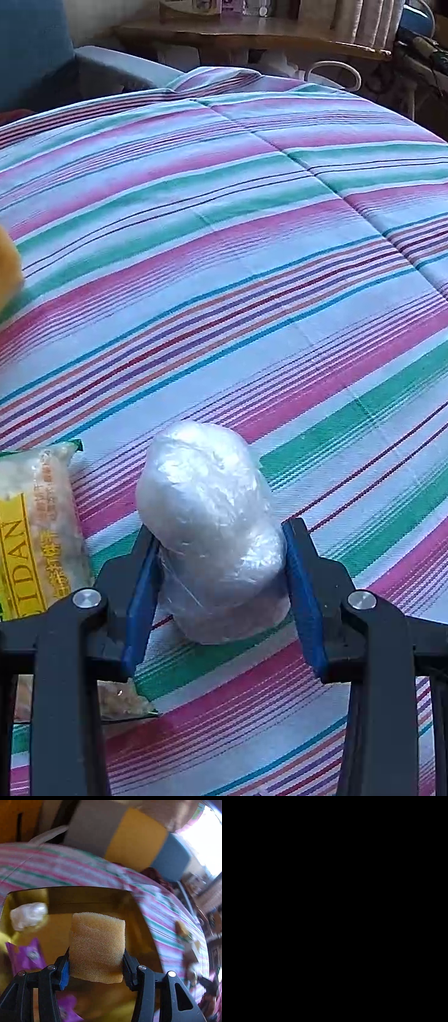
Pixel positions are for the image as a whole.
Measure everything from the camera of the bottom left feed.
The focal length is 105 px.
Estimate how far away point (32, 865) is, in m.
0.253
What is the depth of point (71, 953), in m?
0.094
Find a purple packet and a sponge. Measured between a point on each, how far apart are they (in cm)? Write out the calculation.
Purple packet: at (26, 956), depth: about 12.2 cm
Sponge: at (97, 946), depth: about 9.7 cm
Offset in the image plane: about 10.8 cm
Depth offset = 12.2 - 9.7 = 2.5 cm
Total distance = sqrt(offset in the image plane^2 + depth offset^2) = sqrt(10.8^2 + 2.5^2) = 11.1 cm
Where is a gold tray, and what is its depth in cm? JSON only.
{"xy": [141, 923], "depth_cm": 21.9}
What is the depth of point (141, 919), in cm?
21.9
